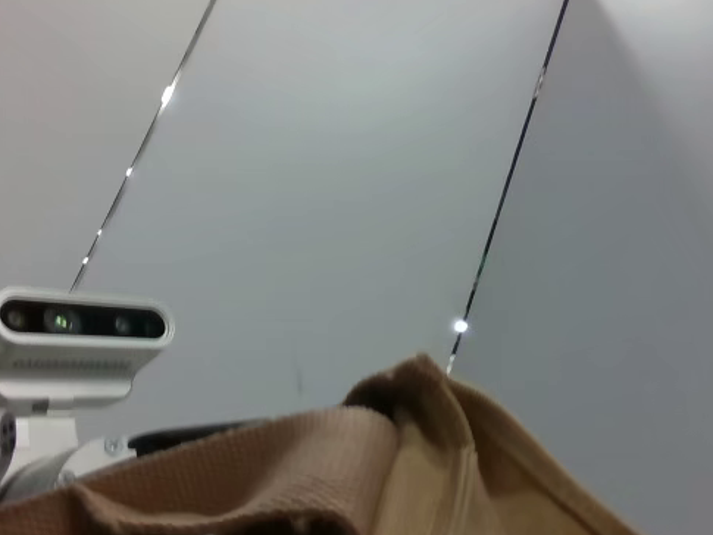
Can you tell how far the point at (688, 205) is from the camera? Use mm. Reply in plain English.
The camera is separated from the point at (688, 205) by 803 mm.
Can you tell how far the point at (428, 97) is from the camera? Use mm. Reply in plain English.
The camera is separated from the point at (428, 97) by 1064 mm.
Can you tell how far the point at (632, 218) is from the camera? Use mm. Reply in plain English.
The camera is separated from the point at (632, 218) by 862 mm.
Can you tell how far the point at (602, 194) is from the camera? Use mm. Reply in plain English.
The camera is separated from the point at (602, 194) by 924 mm.
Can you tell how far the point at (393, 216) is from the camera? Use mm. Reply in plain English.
The camera is separated from the point at (393, 216) by 1018 mm.
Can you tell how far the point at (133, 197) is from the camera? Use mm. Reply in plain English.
The camera is separated from the point at (133, 197) by 870 mm.
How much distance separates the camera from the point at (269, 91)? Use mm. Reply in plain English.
Measured from the camera, the point at (269, 91) is 958 mm away.
